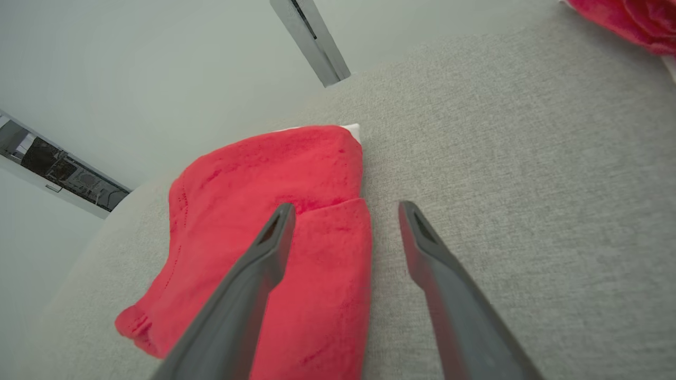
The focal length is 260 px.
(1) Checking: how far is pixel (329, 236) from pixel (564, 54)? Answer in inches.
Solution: Somewhere around 7.9 inches.
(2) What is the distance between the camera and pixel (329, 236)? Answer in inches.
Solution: About 5.4 inches.
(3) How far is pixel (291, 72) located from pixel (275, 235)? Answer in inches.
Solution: Roughly 24.7 inches.
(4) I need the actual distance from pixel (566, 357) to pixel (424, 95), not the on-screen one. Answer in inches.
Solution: roughly 7.4 inches
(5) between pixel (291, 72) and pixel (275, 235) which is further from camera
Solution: Farther: pixel (291, 72)
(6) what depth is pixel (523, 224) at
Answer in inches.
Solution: 4.9 inches, roughly.
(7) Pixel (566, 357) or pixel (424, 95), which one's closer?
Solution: Pixel (566, 357) is closer to the camera.
